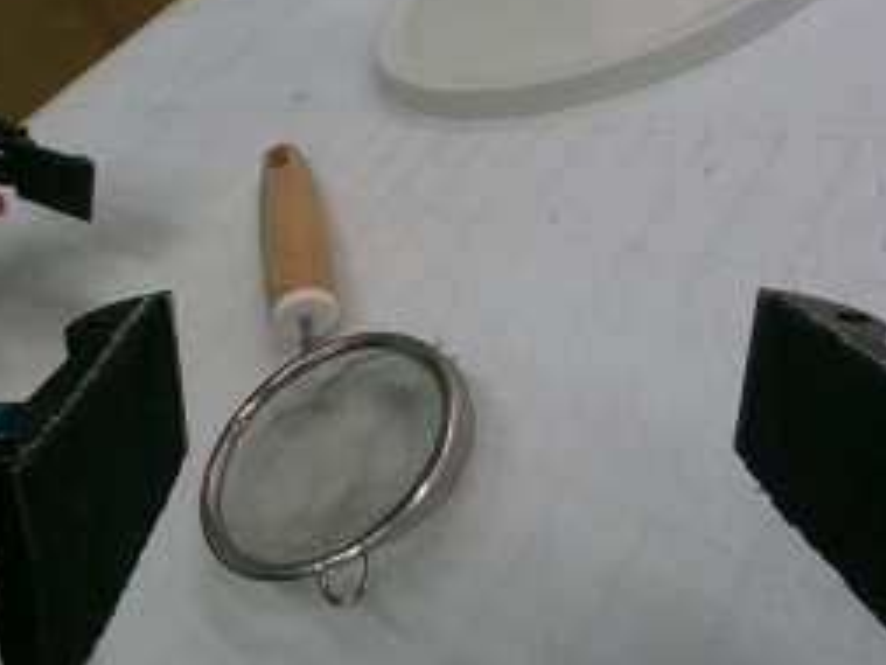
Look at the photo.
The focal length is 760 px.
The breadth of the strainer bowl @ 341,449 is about 7 centimeters.
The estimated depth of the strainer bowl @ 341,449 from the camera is 20 centimeters.
